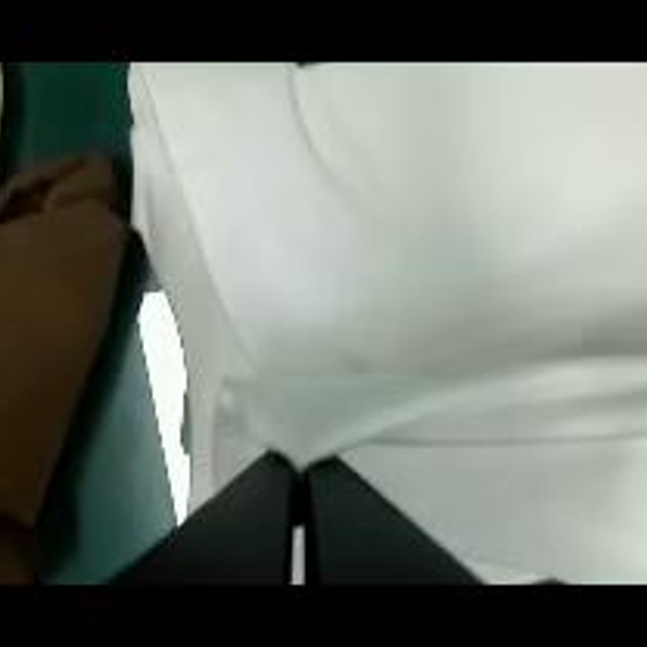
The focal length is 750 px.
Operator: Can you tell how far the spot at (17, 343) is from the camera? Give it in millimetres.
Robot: approx. 252 millimetres
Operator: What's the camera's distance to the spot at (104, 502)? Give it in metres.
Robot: approx. 0.276 metres
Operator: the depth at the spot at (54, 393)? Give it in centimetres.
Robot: approx. 26.2 centimetres
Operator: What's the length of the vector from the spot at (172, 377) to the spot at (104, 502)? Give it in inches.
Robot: approx. 2.1 inches
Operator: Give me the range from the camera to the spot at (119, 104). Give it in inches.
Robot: approx. 11.0 inches
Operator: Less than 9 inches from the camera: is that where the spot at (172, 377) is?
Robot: no
